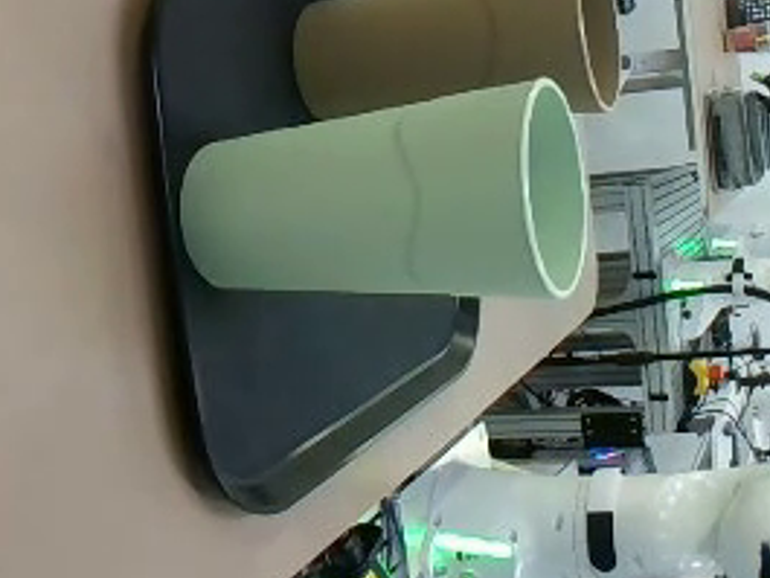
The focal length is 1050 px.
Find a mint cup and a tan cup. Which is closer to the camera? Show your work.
Mint cup: at (451, 196), depth ≈ 38.5 cm
Tan cup: at (530, 15), depth ≈ 48.4 cm
Depths: 38.5 < 48.4
Closer: mint cup
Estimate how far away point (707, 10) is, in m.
2.58
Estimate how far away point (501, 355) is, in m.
0.82
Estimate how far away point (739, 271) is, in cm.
254.9
